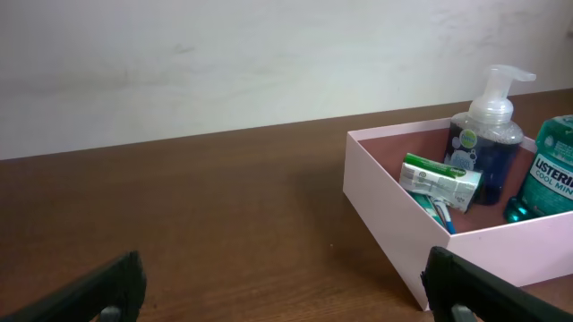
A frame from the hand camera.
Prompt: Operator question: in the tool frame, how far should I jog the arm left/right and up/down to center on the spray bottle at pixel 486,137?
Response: Right 231 mm and down 49 mm.

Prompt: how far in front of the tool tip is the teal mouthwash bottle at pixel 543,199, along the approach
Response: Approx. 168 mm.

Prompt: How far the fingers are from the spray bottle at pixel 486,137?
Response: Approx. 338 mm.

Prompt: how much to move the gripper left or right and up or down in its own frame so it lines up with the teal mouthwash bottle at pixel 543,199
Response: Right 253 mm and down 86 mm.

